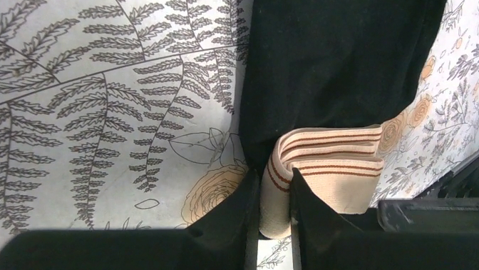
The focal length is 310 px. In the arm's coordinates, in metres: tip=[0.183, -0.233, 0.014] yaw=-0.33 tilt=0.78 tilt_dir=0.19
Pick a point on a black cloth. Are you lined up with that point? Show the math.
Black cloth: at (346, 14)
Spot straight below the gripper: (264, 163)
Offset right in the picture: about 0.047 m
Offset up in the picture: about 0.066 m
Picture right, in the arm's axes = (cos(yaw), sin(yaw)) = (cos(-0.33), sin(-0.33)) = (0.946, -0.324)
Picture up, in the arm's axes = (-sin(yaw), cos(yaw)) = (0.324, 0.946)
Move = offset right * picture right + offset up * picture up = 0.047 * (0.946, -0.324) + 0.066 * (0.324, 0.946) = (0.066, 0.047) m
Target = tip + move = (0.183, -0.233) + (0.066, 0.047) = (0.249, -0.186) m
Distance to move = sqrt(0.066^2 + 0.047^2) = 0.081 m
Lined up (within 0.02 m)? 0.081 >= 0.02, so no
